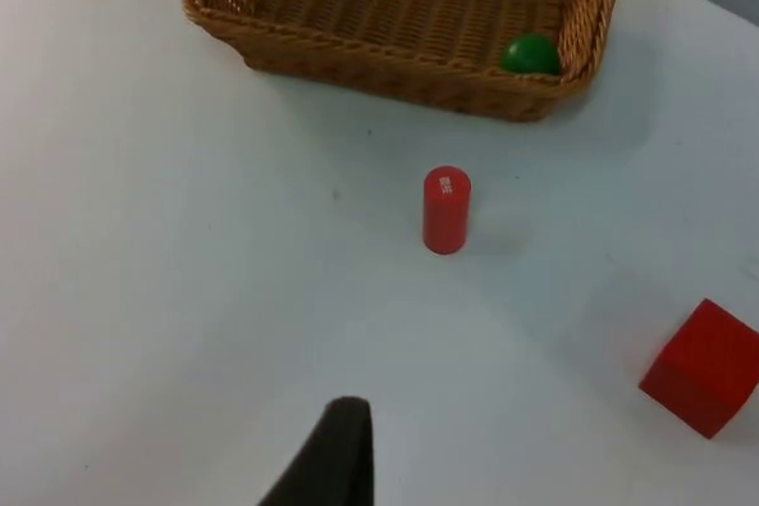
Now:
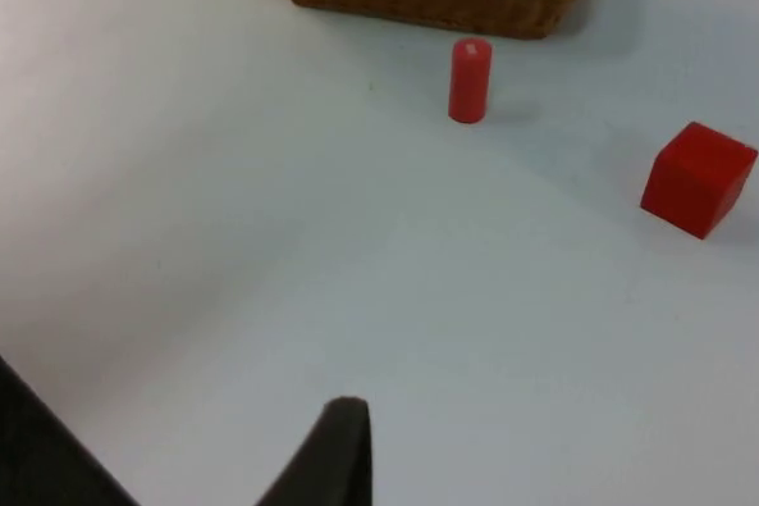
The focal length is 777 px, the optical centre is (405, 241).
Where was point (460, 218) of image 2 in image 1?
[428, 398]
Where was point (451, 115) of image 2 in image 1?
[423, 242]
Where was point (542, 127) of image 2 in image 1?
[530, 258]
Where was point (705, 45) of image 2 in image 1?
[731, 130]
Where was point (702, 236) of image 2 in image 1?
[709, 435]
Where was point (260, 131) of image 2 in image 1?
[201, 263]
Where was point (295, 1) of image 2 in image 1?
[248, 64]
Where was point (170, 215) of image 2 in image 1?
[93, 394]
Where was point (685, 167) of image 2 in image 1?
[693, 374]
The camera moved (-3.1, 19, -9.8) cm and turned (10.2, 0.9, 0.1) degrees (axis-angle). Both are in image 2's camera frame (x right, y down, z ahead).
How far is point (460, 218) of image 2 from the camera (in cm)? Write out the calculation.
Match in image 1: (428, 398)
Lens distortion: small
With the camera's turn undone = (428, 398) rotated by (-10.2, -0.9, -0.1) degrees = (417, 549)
Disparity in y = 549 - 218 = 331 px
Pixels from centre = 549 - 241 = 308 px
Depth = (focal length × move down - pixels from centre × move ahead) / disparity = (777 × 19 - 308 × (-9.8)) / 331 = (14763 - (-3018.4)) / 331 = 17781.4 / 331 = 53.7 cm
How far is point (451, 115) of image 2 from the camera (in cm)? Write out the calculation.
Match in image 1: (423, 242)
Lens distortion: small
With the camera's turn undone = (423, 242) rotated by (-10.2, -0.9, -0.1) degrees = (411, 382)
Disparity in y = 382 - 115 = 267 px
Pixels from centre = 382 - 241 = 141 px
Depth = (focal length × move down - pixels from centre × move ahead) / disparity = (777 × 19 - 141 × (-9.8)) / 267 = (14763 - (-1381.8)) / 267 = 16144.8 / 267 = 60.5 cm
